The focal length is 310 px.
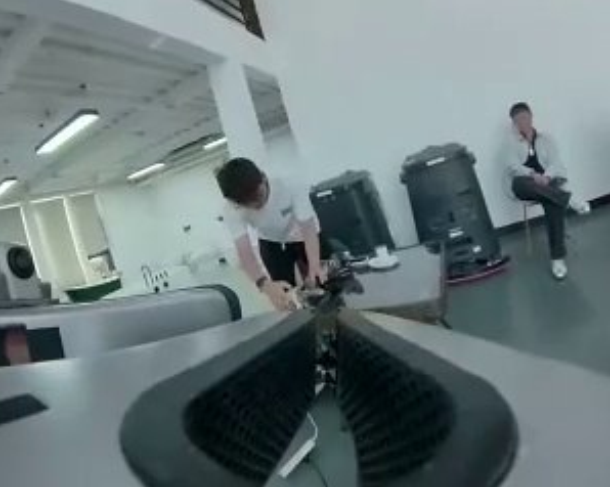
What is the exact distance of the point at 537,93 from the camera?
7.239 ft

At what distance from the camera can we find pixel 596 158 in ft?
7.246

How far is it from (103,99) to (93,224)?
3.626 meters

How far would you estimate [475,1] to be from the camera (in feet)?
6.821

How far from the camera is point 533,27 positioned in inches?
78.68

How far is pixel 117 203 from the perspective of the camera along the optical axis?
18.954ft

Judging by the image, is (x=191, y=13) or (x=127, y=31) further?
(x=191, y=13)

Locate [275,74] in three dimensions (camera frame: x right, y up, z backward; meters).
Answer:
(-0.336, 1.758, -2.922)

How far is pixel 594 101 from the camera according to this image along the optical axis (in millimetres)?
2038

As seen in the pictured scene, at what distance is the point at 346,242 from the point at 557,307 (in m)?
1.523

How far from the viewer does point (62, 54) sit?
1.680m

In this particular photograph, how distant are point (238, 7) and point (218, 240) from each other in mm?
4707

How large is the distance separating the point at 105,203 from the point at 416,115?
18.972 feet

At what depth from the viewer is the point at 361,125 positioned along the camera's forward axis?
9.225 ft

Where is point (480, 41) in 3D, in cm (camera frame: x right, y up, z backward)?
(166.1, 180.2, -221.2)

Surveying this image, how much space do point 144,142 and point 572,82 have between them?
18.884 feet

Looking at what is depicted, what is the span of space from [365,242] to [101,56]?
2584 millimetres

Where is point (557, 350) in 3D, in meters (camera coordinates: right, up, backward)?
(1.225, -0.609, -1.305)

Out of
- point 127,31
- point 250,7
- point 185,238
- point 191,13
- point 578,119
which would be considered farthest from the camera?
point 185,238

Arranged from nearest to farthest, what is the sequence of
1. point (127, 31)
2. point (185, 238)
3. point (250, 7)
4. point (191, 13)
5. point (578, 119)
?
point (127, 31) → point (191, 13) → point (578, 119) → point (250, 7) → point (185, 238)

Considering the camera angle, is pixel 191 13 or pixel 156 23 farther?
pixel 191 13

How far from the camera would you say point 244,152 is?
241.6cm
